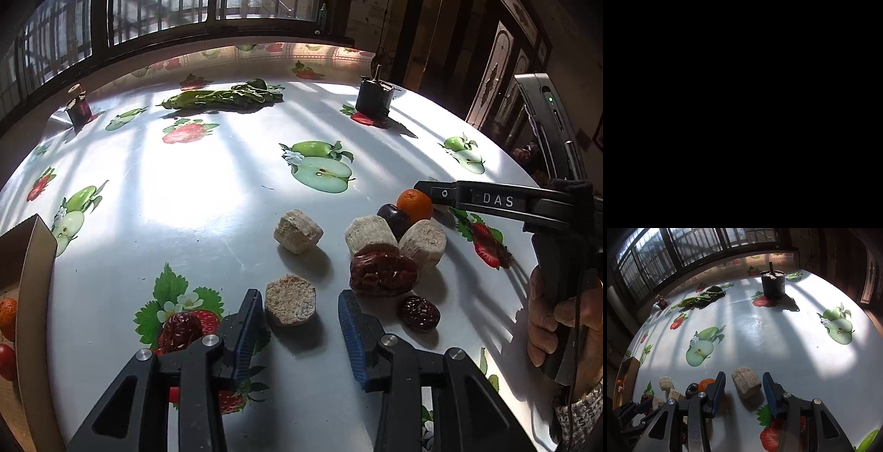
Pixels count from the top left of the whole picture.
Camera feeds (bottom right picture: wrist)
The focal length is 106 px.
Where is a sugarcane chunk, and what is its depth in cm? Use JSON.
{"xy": [746, 384], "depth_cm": 10.3}
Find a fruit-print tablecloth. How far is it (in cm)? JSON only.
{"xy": [779, 338], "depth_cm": 15.6}
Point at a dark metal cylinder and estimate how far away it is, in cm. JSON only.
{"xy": [773, 283], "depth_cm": 19.8}
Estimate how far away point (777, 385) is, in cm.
8.9
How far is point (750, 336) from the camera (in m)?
0.17
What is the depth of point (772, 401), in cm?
7.6
